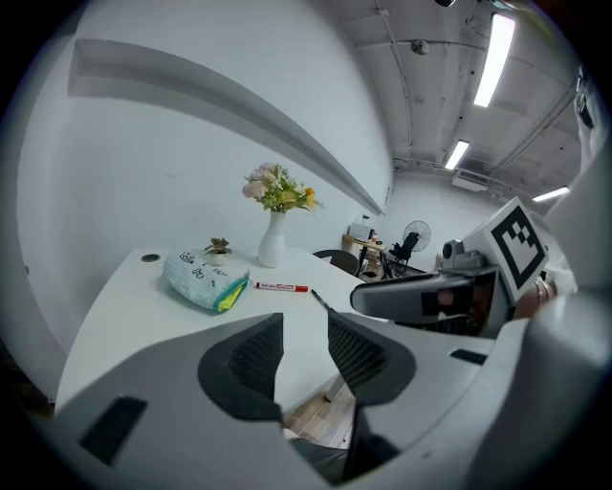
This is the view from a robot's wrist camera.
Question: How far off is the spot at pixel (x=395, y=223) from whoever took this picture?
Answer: 13.6 feet

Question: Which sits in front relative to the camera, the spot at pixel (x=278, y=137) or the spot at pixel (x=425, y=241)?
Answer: the spot at pixel (x=278, y=137)

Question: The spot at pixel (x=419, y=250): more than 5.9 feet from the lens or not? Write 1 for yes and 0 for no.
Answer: 1

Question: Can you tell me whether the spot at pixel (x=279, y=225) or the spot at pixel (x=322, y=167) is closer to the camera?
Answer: the spot at pixel (x=279, y=225)

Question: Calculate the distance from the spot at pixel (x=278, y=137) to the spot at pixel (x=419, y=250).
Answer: 14.8 feet

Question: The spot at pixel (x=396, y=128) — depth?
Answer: 7.2 feet

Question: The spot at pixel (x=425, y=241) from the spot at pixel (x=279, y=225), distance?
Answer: 15.1 feet

